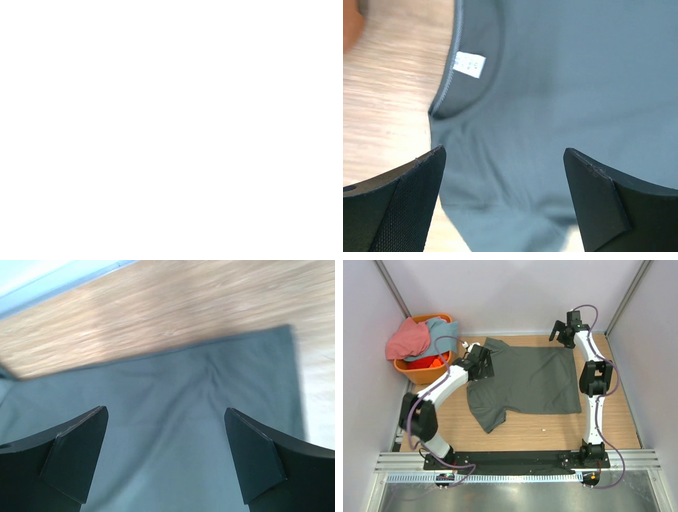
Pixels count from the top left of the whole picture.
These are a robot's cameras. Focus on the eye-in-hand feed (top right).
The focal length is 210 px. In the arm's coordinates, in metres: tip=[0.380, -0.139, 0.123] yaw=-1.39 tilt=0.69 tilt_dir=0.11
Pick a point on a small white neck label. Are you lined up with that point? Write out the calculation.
Small white neck label: at (469, 64)
Spot straight below the gripper: (501, 124)
Error right in the image ≈ -0.037 m
Error up in the image ≈ 0.073 m
Image right, in the arm's axes = (cos(yaw), sin(yaw)) = (cos(-1.39), sin(-1.39)) = (0.180, -0.984)
Image up, in the arm's axes = (-sin(yaw), cos(yaw)) = (0.984, 0.180)
Move = error right × image right + error up × image up = -0.037 × (0.180, -0.984) + 0.073 × (0.984, 0.180) = (0.065, 0.050) m
New position = tip + move = (0.380, -0.139) + (0.065, 0.050) = (0.445, -0.089) m
Distance to move = √(0.065² + 0.050²) = 0.082 m
Lined up (within 0.02 m)? 0.082 ≥ 0.02, so no
